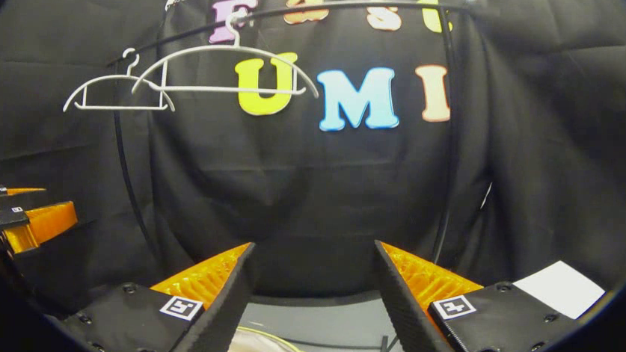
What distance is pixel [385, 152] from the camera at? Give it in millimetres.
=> 961
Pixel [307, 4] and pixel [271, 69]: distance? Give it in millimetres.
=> 455
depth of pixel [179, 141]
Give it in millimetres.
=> 1017
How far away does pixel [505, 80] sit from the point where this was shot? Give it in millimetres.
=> 714
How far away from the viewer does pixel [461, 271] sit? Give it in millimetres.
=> 1011
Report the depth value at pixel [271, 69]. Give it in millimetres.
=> 965
